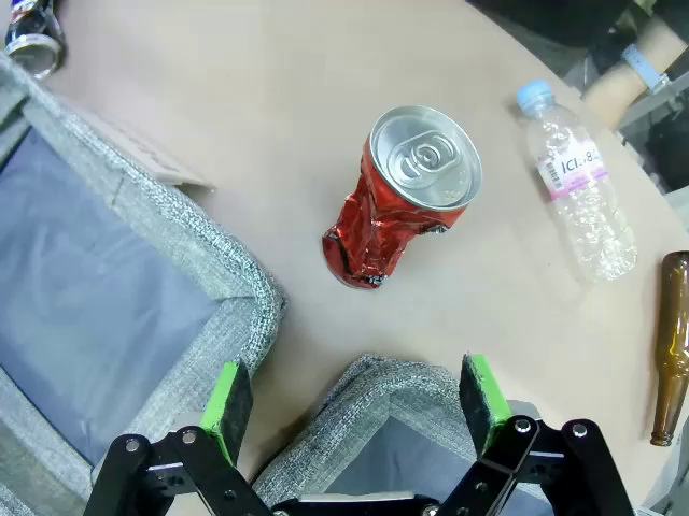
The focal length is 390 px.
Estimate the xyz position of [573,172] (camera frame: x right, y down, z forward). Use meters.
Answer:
(0.168, -0.069, 0.248)

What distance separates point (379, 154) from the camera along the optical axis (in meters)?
0.15

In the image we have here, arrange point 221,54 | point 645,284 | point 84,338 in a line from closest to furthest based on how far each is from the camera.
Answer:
point 84,338 < point 221,54 < point 645,284

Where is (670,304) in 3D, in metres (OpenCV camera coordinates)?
(0.315, 0.038, 0.283)

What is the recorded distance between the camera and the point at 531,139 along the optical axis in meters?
0.28

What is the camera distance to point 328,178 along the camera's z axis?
266 mm

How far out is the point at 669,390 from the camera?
26.7 centimetres

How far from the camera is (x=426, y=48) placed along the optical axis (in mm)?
292

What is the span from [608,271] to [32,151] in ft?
1.53

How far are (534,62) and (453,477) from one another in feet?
1.21

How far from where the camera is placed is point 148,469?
0.288 feet

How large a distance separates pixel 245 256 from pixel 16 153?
251 millimetres

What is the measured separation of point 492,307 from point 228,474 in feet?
0.76

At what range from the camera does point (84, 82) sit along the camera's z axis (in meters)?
0.25

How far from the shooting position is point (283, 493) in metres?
0.16

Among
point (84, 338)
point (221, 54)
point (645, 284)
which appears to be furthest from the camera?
point (645, 284)

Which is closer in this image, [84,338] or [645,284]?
[84,338]

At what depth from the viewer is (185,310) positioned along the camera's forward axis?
225 millimetres

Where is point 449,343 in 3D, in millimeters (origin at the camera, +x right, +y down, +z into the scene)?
(73, 54, 263)

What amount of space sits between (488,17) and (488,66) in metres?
0.08

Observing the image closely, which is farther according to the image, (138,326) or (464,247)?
(464,247)

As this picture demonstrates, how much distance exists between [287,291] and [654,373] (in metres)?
0.36
